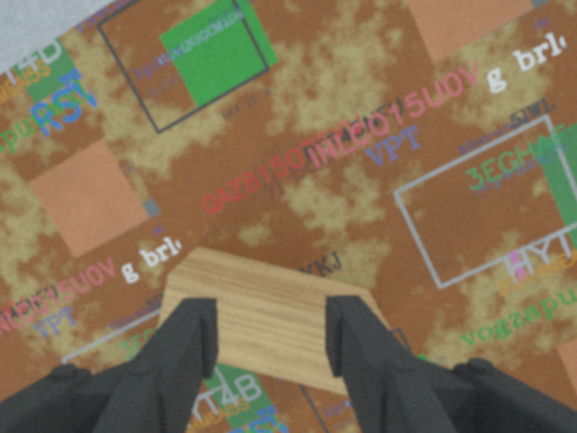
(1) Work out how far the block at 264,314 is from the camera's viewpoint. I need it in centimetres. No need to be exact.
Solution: 22 centimetres.
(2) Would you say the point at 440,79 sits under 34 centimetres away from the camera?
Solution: Yep.
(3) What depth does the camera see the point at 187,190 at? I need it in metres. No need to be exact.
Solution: 0.27 metres.
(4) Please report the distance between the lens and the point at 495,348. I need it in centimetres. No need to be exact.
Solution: 29 centimetres.
